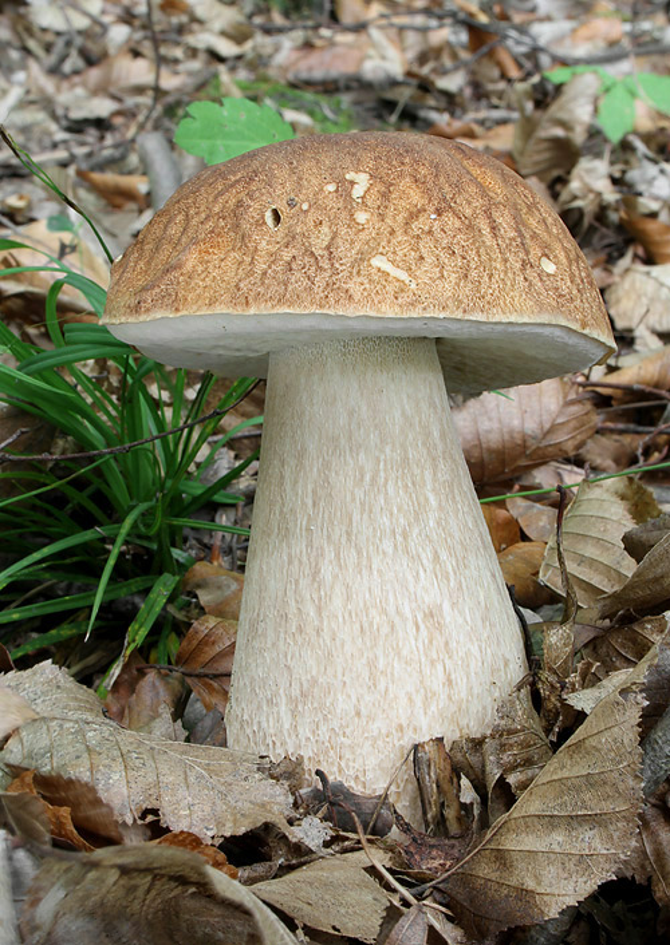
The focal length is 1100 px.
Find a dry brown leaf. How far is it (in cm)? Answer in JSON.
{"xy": [145, 902], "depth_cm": 19.2}
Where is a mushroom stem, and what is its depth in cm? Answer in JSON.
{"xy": [367, 570], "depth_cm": 25.3}
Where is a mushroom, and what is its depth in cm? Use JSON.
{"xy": [362, 422], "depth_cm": 25.8}
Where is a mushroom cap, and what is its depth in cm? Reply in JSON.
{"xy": [362, 261], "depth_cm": 21.9}
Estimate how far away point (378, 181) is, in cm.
23.2
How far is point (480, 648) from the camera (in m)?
0.257
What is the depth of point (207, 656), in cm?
30.4
